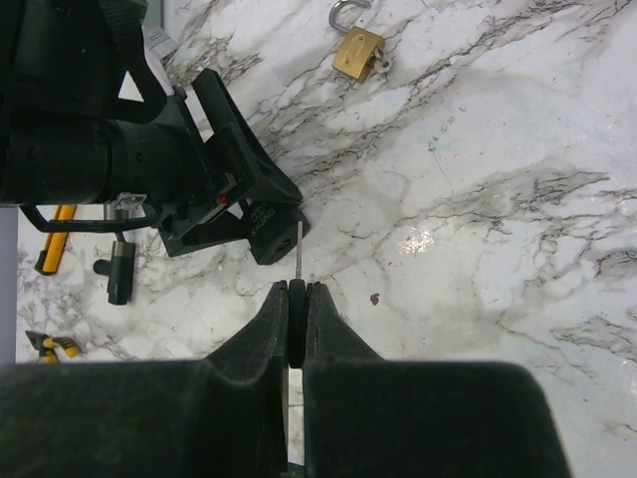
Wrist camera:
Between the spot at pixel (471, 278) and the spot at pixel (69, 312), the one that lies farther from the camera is the spot at pixel (69, 312).
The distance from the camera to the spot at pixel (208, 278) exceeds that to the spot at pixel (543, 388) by 16 cm.
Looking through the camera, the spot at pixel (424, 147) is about 29 cm away.
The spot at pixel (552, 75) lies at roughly 25 cm from the camera.
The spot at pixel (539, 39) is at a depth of 25 cm.
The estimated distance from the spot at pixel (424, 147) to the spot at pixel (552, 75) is 9 cm.
